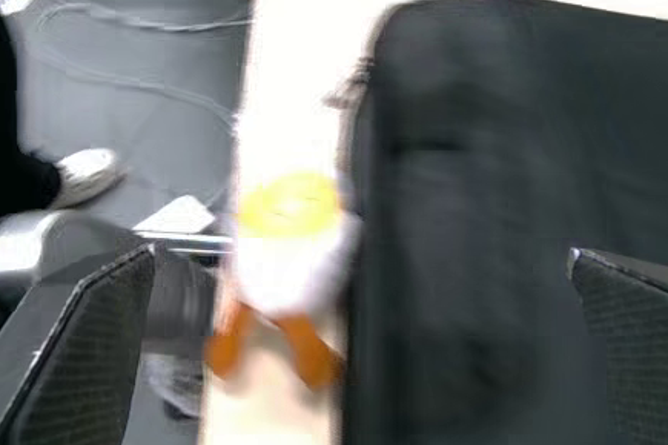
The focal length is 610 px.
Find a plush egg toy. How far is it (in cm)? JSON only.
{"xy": [297, 229], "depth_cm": 24.7}
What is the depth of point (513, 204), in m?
0.249
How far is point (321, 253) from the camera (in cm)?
24.4
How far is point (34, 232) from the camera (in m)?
0.429
